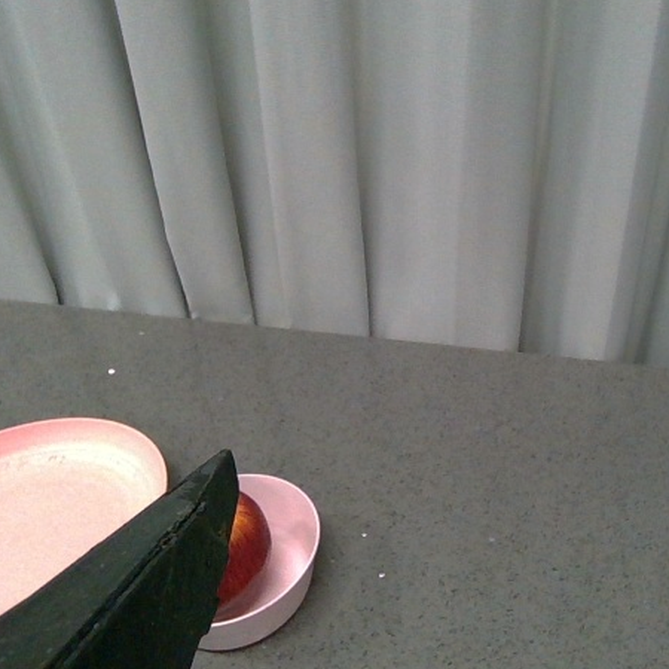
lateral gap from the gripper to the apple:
left: 116 millimeters
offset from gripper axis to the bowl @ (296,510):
left: 100 millimeters, down: 259 millimeters
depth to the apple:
372 millimeters
